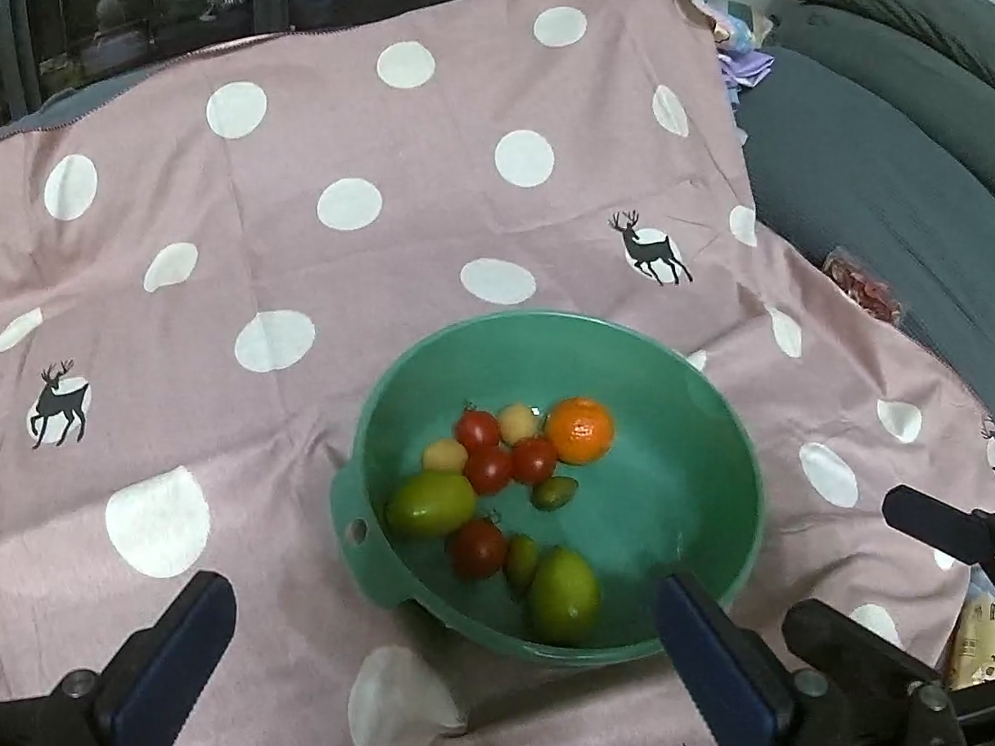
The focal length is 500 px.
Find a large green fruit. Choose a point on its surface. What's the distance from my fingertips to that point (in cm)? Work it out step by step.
Where the fingertips would meet: at (449, 562), depth ~ 13.1 cm
Large green fruit: at (433, 502), depth ~ 25.9 cm
Ahead = object depth - fingertip depth = 25.9 - 13.1 = 12.8 cm
Right of the fingertips ~ -0.9 cm
Down from the fingertips ~ 0.2 cm
Straight-line distance = sqrt(ahead**2 + right**2 + down**2) = sqrt(12.8**2 + (-0.9)**2 + 0.2**2) = 12.8 cm
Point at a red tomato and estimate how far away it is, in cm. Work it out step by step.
Position in the image: (479, 546)
Edges: (453, 568), (501, 532)
Size in the image = sqrt((501 - 453)**2 + (568 - 532)**2) = 60 px
Real size ~ 3.2 cm
Distance = focal length * real size / size in the image = 500 * 3.2 / 60 = 26.7 cm
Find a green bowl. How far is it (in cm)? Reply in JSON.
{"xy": [674, 498], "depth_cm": 29.0}
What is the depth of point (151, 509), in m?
0.26
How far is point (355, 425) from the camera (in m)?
0.29
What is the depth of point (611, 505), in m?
0.30
